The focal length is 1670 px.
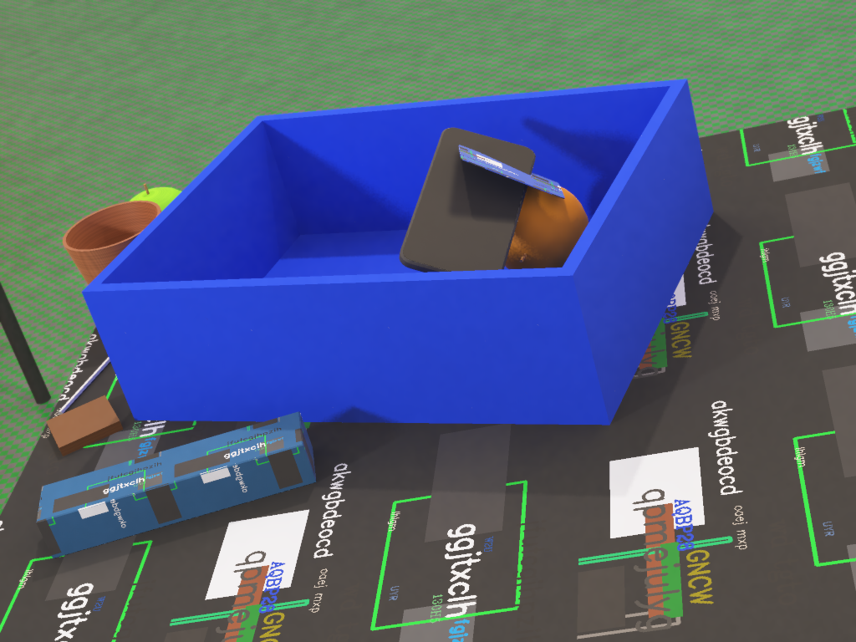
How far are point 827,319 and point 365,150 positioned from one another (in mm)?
457

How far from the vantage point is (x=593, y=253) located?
1124 mm

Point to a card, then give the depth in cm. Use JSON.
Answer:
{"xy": [510, 171], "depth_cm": 129.4}

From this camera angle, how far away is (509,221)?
1274 mm

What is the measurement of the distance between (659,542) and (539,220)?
1.143 feet

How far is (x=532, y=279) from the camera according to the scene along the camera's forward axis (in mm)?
1103

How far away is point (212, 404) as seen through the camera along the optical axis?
1.282 m

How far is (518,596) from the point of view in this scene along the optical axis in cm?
101.4

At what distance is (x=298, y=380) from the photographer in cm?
123.4

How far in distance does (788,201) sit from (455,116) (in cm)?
28.5

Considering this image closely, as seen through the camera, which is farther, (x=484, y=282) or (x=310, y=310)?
(x=310, y=310)

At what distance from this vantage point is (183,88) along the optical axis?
4.326 metres

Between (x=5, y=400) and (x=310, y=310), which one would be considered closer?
(x=310, y=310)

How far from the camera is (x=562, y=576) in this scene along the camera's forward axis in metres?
1.019

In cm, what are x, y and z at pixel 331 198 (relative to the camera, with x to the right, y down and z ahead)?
(-8.7, -11.0, 150.1)

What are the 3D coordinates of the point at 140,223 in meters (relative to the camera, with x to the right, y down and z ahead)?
(-0.257, -0.087, 1.488)

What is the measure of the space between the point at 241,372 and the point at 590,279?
0.952 feet

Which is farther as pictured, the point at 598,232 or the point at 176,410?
the point at 176,410

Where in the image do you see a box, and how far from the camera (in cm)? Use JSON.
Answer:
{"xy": [175, 485], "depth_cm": 116.7}
